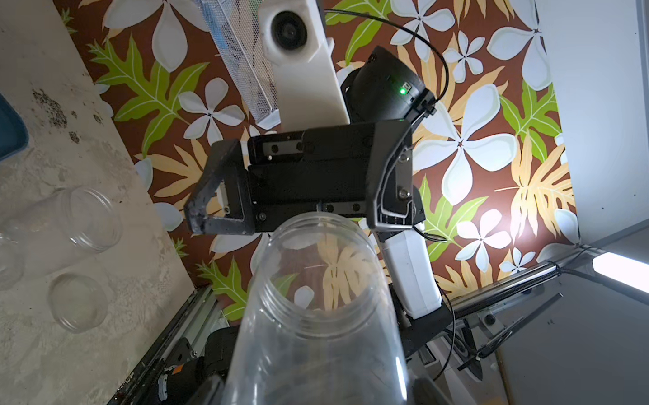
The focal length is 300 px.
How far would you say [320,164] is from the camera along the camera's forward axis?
21.9 centimetres

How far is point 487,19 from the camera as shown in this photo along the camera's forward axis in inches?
27.75

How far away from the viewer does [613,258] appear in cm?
68.6

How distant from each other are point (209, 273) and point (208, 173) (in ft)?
2.081

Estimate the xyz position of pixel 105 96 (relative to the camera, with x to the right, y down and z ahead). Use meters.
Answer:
(-0.487, -0.218, 0.680)

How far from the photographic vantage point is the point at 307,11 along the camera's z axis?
0.181 metres

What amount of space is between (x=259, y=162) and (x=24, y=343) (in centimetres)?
30.8

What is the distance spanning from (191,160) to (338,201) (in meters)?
0.589

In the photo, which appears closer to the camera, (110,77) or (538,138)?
(110,77)

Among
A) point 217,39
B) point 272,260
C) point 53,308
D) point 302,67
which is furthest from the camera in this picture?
point 217,39

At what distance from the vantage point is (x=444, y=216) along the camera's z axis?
0.755 metres

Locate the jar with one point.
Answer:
[309,380]

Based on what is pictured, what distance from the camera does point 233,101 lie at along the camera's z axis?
2.283 feet

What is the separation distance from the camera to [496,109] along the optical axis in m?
0.729

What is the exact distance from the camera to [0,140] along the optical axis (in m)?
0.355

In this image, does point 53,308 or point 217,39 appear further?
point 217,39

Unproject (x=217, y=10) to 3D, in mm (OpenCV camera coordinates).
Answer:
(-205, -340, 599)

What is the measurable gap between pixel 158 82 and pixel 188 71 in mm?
72
